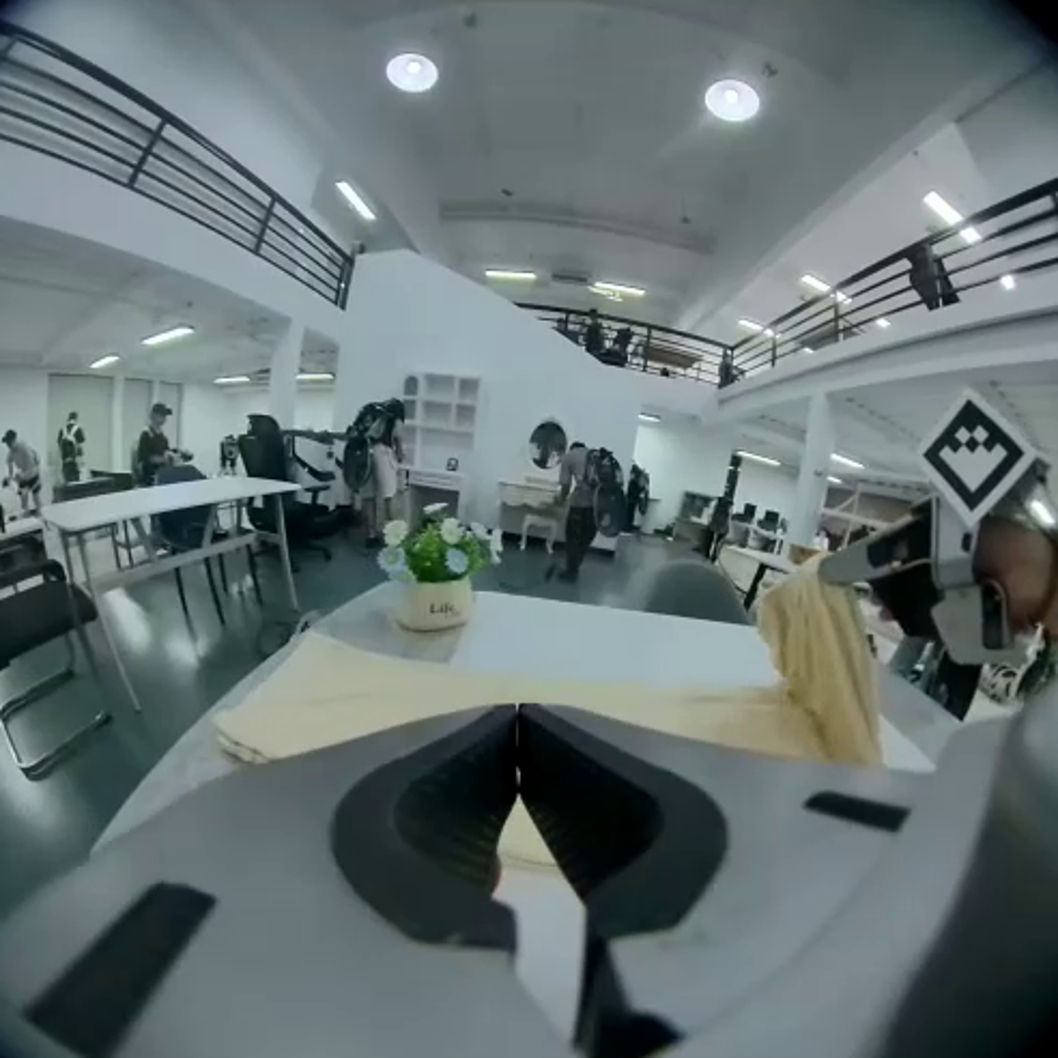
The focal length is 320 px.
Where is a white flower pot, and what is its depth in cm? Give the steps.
Location: (433, 607)
Edges: (403, 604), (472, 604)
Apparent size = 472 - 403 = 69 px
Actual size ~ 11.1 cm
Distance from the camera = focal length * actual size / apparent size = 320 * 11.1 / 69 = 51.5 cm
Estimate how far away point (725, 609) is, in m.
0.870
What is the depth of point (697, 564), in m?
0.933
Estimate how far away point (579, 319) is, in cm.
497.6
